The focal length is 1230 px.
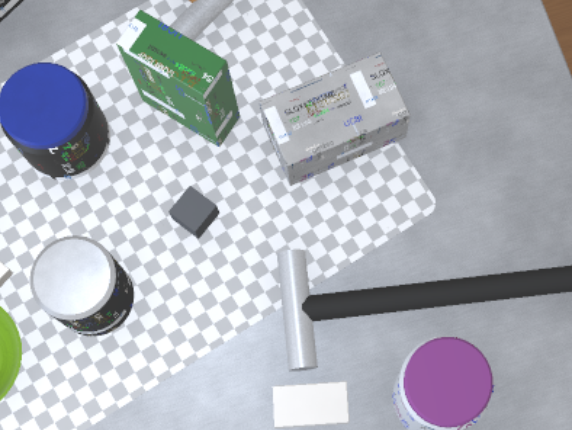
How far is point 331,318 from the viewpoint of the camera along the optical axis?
3.798 ft

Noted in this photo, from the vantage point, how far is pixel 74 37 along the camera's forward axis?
1249mm

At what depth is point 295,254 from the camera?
3.811 ft

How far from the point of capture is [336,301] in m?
1.150

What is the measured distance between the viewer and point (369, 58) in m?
1.154

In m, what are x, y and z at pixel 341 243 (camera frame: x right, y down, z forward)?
(0.054, 0.027, 1.189)

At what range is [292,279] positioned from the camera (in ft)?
3.792

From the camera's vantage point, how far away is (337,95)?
3.763 ft

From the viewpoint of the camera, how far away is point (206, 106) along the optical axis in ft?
3.585

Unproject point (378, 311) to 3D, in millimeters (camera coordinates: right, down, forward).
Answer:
(86, 90, 1153)

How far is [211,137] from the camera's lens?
3.921ft

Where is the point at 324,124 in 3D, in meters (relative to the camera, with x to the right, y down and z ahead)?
(0.036, -0.084, 1.141)
